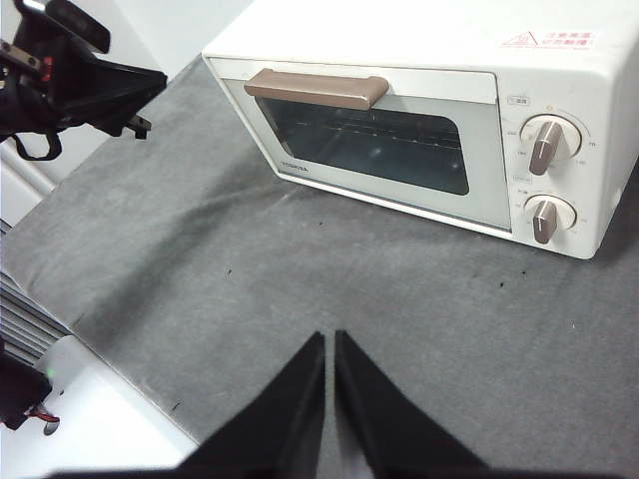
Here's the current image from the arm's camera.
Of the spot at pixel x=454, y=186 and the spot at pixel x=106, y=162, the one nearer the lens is the spot at pixel x=454, y=186.
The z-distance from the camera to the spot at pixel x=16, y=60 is 38.2 cm.
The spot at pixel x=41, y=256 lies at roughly 69.0 cm from the camera.
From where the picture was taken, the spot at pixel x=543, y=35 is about 26.7 cm away.
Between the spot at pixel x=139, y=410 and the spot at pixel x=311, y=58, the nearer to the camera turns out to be the spot at pixel x=311, y=58.
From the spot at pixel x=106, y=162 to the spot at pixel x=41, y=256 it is 20.6 cm.
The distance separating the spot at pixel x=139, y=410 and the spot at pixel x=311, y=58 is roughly 37.6 cm.
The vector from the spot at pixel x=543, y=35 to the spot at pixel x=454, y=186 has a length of 14.3 cm.
